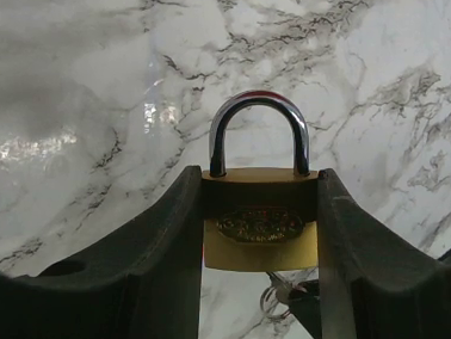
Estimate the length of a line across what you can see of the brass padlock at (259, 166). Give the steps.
Real size ~ 5.7 cm
Edges: (259, 91), (259, 271)
Size in pixels = 271 - 91 = 180 px
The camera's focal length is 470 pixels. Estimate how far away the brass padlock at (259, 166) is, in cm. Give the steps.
Distance from the camera = focal length * real size / size in pixels = 470 * 5.7 / 180 = 14.9 cm
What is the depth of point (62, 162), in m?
0.194
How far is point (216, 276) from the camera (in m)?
0.273
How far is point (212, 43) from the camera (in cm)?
23.6
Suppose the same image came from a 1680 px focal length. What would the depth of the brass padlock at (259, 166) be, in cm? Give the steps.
Distance from the camera = focal length * real size / size in pixels = 1680 * 5.7 / 180 = 53.2 cm
